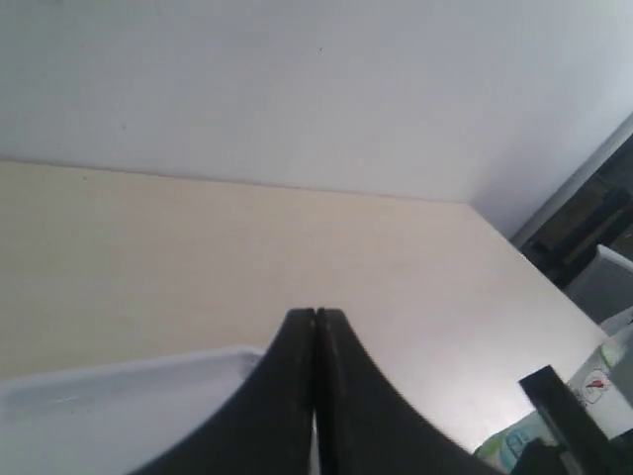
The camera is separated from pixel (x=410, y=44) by 50cm.
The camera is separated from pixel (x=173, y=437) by 26cm.
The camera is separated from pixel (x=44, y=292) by 28cm.
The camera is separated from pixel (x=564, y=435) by 26cm.
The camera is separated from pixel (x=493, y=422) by 45cm.
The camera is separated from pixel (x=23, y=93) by 31cm.
